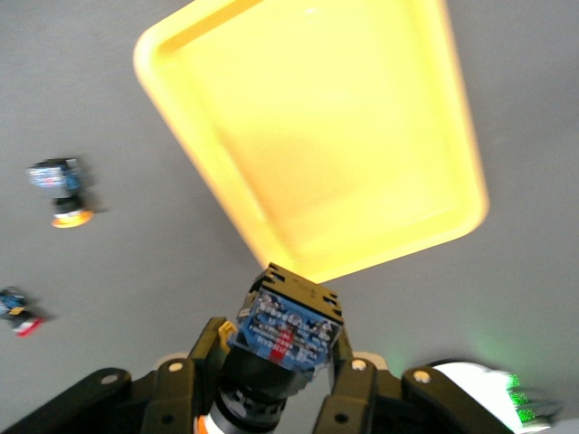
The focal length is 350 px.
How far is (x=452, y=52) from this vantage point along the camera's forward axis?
33.2 cm

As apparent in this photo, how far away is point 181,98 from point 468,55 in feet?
0.92

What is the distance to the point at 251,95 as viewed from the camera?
1.173ft

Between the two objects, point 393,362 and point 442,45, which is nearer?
point 442,45

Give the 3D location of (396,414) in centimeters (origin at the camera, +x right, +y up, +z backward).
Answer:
(3.1, -5.8, -10.3)

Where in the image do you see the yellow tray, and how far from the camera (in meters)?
[344, 136], 0.378 meters

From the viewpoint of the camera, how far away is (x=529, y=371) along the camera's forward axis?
0.58 metres

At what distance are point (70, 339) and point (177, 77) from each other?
50.0 cm

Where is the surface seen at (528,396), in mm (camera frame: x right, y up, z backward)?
(421, -317, -617)

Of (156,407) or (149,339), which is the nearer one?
(156,407)

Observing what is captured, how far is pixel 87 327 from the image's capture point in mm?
571

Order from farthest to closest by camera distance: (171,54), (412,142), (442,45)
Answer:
(412,142)
(171,54)
(442,45)

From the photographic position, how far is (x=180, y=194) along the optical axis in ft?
1.41

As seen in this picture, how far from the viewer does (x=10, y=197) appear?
442 mm

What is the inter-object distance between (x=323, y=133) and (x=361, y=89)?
5.9cm

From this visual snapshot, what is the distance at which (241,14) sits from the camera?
1.044 ft

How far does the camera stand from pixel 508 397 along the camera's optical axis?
56.7 cm

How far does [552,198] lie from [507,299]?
166mm
